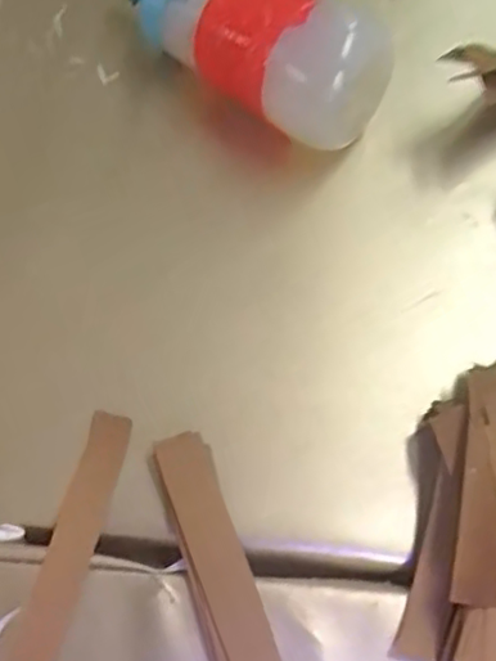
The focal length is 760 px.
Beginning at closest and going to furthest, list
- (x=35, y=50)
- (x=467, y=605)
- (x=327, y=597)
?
1. (x=467, y=605)
2. (x=327, y=597)
3. (x=35, y=50)

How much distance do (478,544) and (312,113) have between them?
21.5cm

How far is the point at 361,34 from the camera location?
36.9cm

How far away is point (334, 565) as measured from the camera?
33.8 cm

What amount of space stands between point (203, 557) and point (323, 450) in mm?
77

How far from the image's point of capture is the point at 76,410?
0.41 m

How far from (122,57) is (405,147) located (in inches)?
6.26

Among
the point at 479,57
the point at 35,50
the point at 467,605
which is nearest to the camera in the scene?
the point at 467,605

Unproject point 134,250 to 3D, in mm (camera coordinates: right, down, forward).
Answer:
(-60, -42, 408)

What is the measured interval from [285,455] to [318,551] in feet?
0.16

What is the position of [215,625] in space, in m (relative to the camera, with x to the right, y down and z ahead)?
(-0.014, 0.129, 0.321)

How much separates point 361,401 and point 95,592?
0.505 feet

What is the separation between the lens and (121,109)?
423mm

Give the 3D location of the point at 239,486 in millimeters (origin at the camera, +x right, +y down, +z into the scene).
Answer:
(-4, 74, 354)

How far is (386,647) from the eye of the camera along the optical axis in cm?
31.8

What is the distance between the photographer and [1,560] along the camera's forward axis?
1.095 ft

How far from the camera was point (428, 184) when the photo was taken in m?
0.41

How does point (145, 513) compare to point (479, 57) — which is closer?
point (145, 513)

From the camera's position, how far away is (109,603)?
0.33m

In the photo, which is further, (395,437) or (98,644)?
(395,437)

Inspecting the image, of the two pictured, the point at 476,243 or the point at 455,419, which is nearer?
the point at 455,419

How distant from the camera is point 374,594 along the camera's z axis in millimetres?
328

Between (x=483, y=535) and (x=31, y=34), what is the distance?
0.35 m
